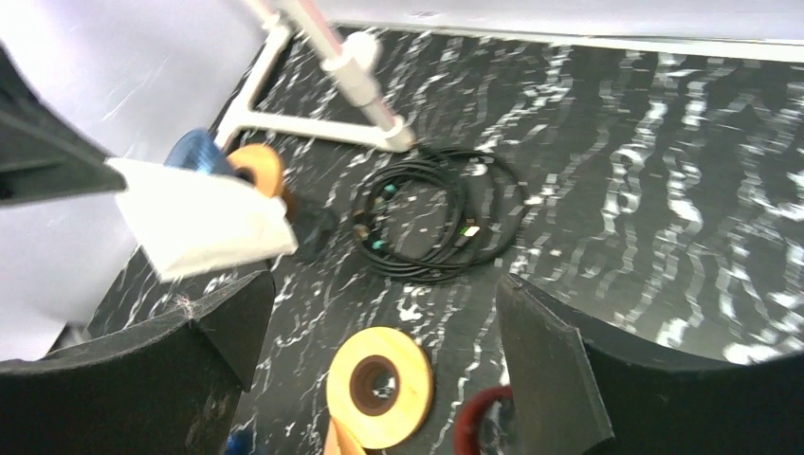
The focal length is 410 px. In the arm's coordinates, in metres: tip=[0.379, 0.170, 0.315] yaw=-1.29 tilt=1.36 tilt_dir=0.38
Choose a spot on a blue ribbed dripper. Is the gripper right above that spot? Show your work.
Blue ribbed dripper: at (196, 155)
Where the gripper would land: (531, 375)
Gap right in the image ≈ -0.262 m
Gap up in the image ≈ 0.207 m
Image right, in the arm's axes = (cos(yaw), sin(yaw)) = (cos(-1.29), sin(-1.29)) = (0.277, -0.961)
Image up, in the arm's axes = (-sin(yaw), cos(yaw)) = (0.961, 0.277)
Move = gap right × image right + gap up × image up = -0.262 × (0.277, -0.961) + 0.207 × (0.961, 0.277) = (0.126, 0.309) m
Goal = tip + move = (0.379, 0.170) + (0.126, 0.309) = (0.505, 0.479) m
Length of the move = √(0.126² + 0.309²) = 0.334 m
Lined up (within 0.02 m)? 0.334 ≥ 0.02, so no
